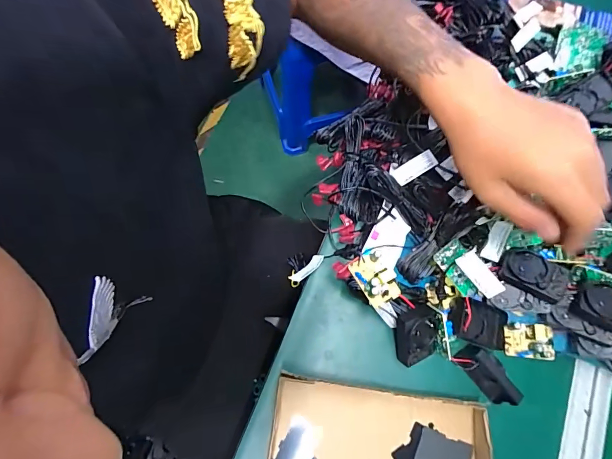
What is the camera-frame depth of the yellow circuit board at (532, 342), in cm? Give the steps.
Edge pixels: (503, 350), (555, 350)
True size across the line of sight ≈ 5.4 cm
Size in pixels = 555 - 503 = 52 px
Focal length ≈ 360 px
Depth = focal length × true size / size in pixels = 360 × 5.4 / 52 = 37.4 cm
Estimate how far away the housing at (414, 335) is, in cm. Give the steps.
Edge pixels: (416, 304), (416, 363)
True size across the line of sight ≈ 6.0 cm
Size in pixels = 363 - 304 = 59 px
Depth = focal length × true size / size in pixels = 360 × 6.0 / 59 = 36.6 cm
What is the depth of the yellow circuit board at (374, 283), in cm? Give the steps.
Edge pixels: (361, 255), (390, 300)
True size across the line of sight ≈ 5.4 cm
Size in pixels = √((390 - 361)² + (300 - 255)²) = 54 px
Depth = focal length × true size / size in pixels = 360 × 5.4 / 54 = 36.0 cm
